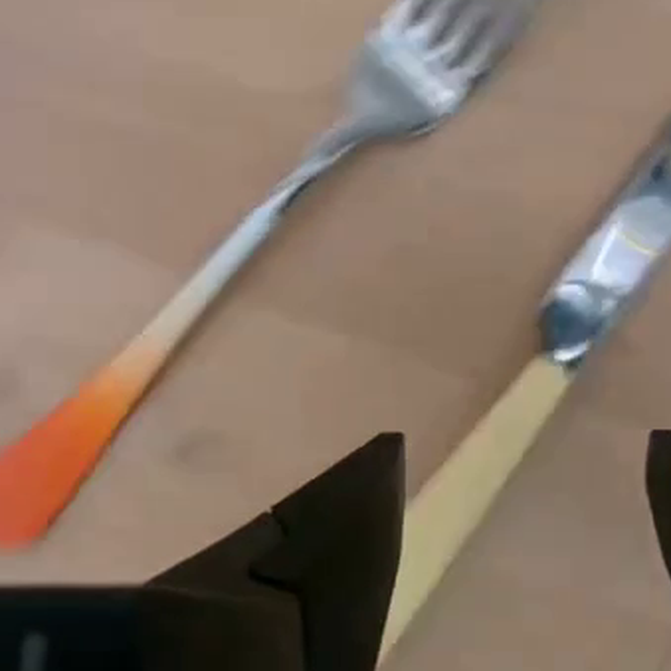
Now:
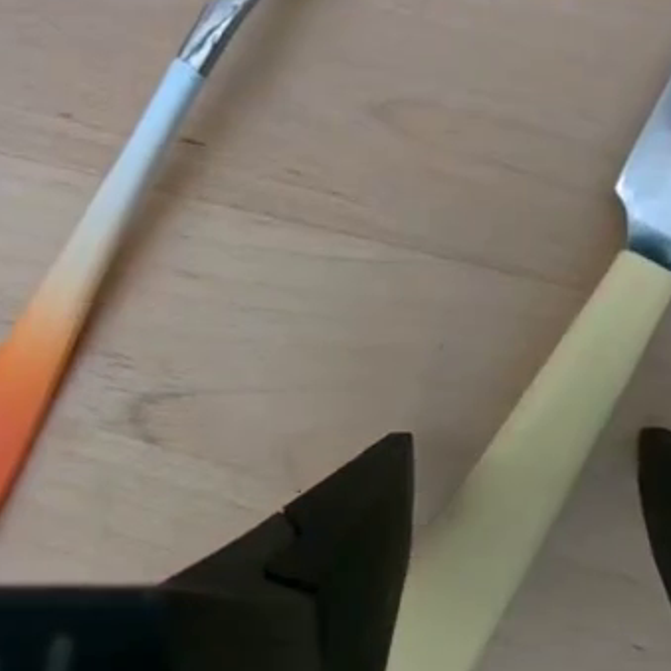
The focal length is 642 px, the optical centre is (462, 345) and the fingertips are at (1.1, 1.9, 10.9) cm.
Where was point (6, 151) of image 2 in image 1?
[112, 248]
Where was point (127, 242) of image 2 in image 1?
[198, 325]
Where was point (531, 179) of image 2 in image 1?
[480, 307]
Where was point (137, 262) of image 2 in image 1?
[200, 341]
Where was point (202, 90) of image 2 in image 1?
[276, 225]
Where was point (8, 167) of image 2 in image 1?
[111, 260]
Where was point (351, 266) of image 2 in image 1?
[350, 356]
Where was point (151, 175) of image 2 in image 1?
[227, 280]
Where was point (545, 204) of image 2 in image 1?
[484, 326]
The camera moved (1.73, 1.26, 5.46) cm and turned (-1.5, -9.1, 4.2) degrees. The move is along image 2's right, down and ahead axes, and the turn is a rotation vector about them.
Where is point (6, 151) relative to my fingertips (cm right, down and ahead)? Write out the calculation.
Same point in image 1: (112, 248)
Lens distortion: small
Corrected for the turn = (112, 248) rotated by (1.5, 9.1, -4.2) degrees = (227, 259)
Shift in x = 227 − 6 = 221 px
Pixels from centre = 227 − 462 = -235 px
Depth = (focal length × move right − pixels from centre × move ahead) / shift = (642 × 1.73 − (-235) × 5.46) / 221 = (1110.66 − (-1283.1)) / 221 = 2393.76 / 221 = 10.8 cm
Right of the camera = (x − centre x) × depth / focal length = (6 − 462) × 10.8 / 642 = -7.7 cm
Down from the camera = (y − centre y) × depth / focal length = (151 − 345) × 10.8 / 642 = -3.3 cm
From the fingertips = (right, down, depth) − fingertips = (-7.7, -3.3, 10.8) − (1.1, 1.9, 10.9) = (-8.8, -5.2, -0.1) cm
If I closed now, would that point be between the fingertips? no
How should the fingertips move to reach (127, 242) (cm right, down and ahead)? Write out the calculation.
Same point in image 1: (198, 325)
Lens distortion: small
Corrected for the turn = (198, 325) rotated by (1.5, 9.1, -4.2) degrees = (309, 324)
Shift in x = 309 − 127 = 182 px
Pixels from centre = 309 − 462 = -153 px
Depth = (focal length × move right − pixels from centre × move ahead) / shift = (642 × 1.73 − (-153) × 5.46) / 182 = (1110.66 − (-835.38)) / 182 = 1946.04 / 182 = 10.7 cm
Right of the camera = (x − centre x) × depth / focal length = (127 − 462) × 10.7 / 642 = -5.6 cm
Down from the camera = (y − centre y) × depth / focal length = (242 − 345) × 10.7 / 642 = -1.7 cm
From the fingertips = (right, down, depth) − fingertips = (-5.6, -1.7, 10.7) − (1.1, 1.9, 10.9) = (-6.7, -3.6, -0.2) cm
If I closed now, would that point be between the fingertips? no
